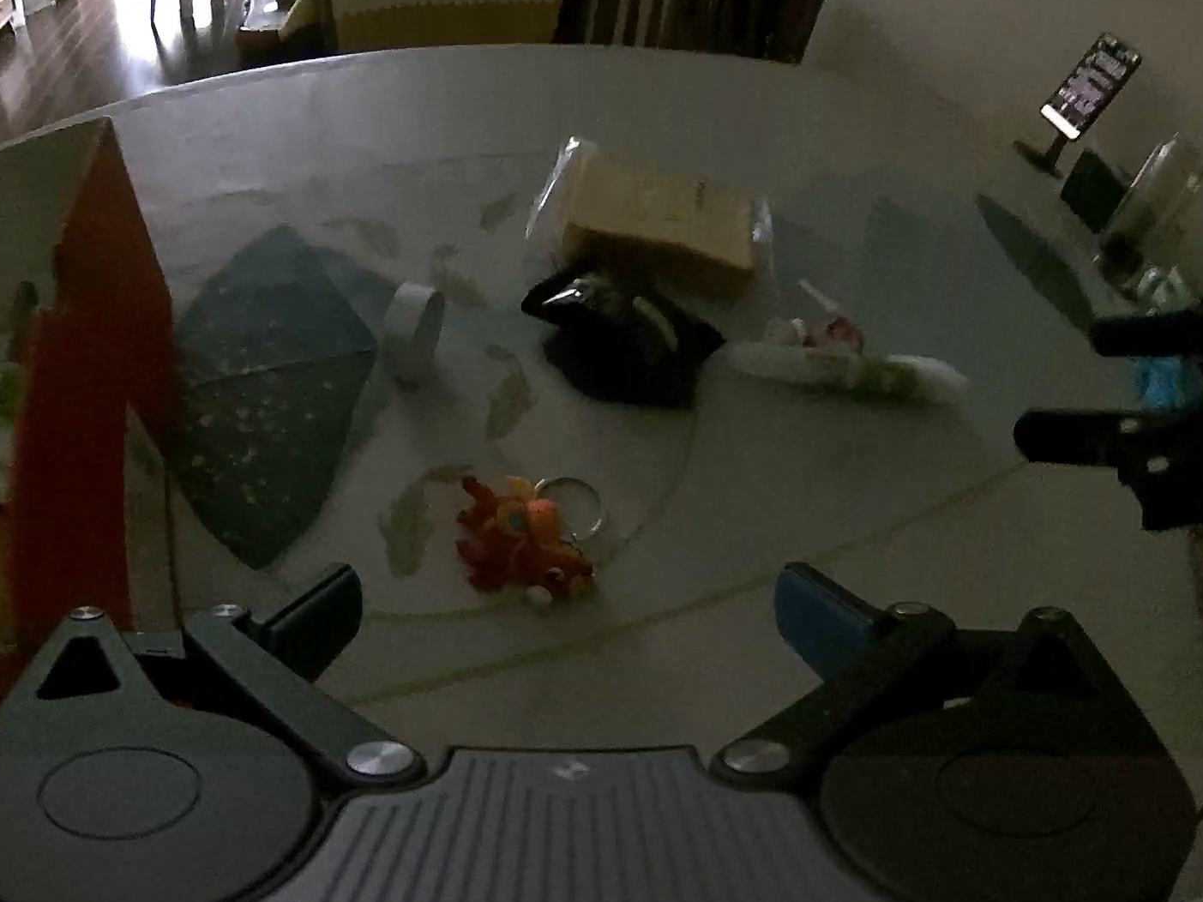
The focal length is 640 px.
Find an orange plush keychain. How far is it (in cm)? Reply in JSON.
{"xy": [526, 535], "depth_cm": 22.0}
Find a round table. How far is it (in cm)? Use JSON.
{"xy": [748, 102], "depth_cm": 49.0}
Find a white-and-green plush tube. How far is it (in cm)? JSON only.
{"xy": [843, 363], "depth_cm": 28.6}
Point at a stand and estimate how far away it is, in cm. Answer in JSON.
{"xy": [1052, 153], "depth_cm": 59.3}
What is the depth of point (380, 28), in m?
1.506
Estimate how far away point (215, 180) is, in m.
0.328
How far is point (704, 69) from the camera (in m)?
0.515
